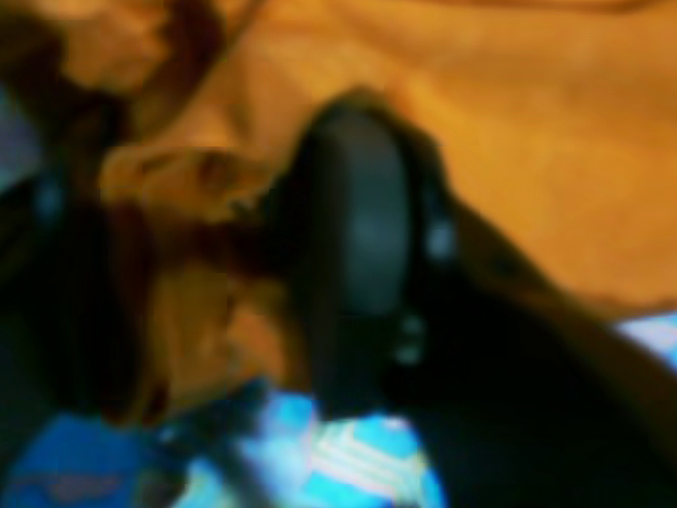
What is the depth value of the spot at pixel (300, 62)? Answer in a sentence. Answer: The camera is 9 cm from the spot at pixel (300, 62).
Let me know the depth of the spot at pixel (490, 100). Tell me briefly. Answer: Around 10 cm.
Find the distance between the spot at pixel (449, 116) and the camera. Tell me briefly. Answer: 10 cm from the camera.
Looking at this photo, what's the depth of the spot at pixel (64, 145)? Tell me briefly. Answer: Depth: 9 cm.
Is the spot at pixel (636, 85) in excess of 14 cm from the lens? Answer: no
